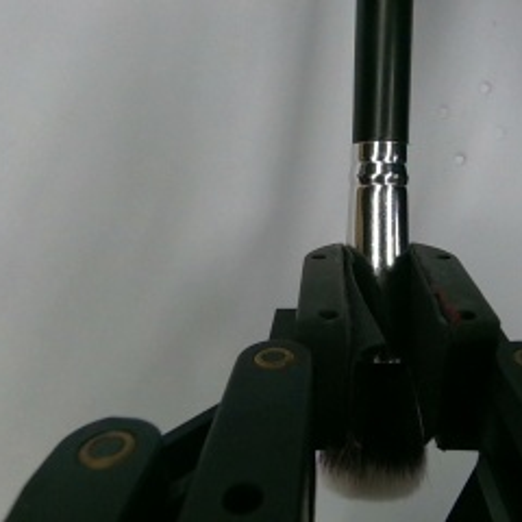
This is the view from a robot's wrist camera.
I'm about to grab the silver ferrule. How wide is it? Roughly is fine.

1 cm

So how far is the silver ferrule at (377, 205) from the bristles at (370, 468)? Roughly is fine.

5 cm

